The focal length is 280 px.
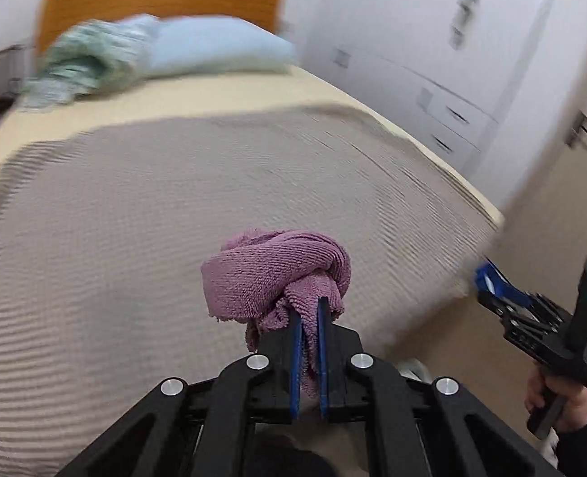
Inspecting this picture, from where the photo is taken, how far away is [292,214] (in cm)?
53.2

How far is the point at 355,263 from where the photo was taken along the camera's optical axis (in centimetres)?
47.7

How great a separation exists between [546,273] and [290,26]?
2.468 m

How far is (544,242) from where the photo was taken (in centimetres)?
97.9

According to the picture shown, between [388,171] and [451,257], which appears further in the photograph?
[388,171]

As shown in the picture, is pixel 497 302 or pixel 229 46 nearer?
pixel 497 302

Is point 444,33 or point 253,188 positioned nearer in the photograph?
point 253,188

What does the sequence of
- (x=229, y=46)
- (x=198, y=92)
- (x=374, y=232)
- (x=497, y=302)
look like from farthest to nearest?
(x=229, y=46) → (x=198, y=92) → (x=374, y=232) → (x=497, y=302)

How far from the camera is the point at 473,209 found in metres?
0.757

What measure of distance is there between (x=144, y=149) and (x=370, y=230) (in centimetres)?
56.0

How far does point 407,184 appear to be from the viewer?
2.447 ft

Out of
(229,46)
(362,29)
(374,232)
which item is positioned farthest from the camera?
(362,29)

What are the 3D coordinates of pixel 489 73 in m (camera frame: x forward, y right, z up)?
(0.971, 0.998, 0.859)

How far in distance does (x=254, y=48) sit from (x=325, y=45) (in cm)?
105.1

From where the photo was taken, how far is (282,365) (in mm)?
73

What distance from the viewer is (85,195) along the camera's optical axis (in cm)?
43.4

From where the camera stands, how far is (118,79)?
77.3cm

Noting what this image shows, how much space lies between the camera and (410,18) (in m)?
1.209

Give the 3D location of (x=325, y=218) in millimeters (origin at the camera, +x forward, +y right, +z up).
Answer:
(548, 64, 40)

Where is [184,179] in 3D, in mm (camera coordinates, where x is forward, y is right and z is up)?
(535, -226, 121)

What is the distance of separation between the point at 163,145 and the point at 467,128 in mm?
1443

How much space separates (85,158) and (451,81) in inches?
65.88

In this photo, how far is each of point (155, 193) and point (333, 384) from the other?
51.8cm
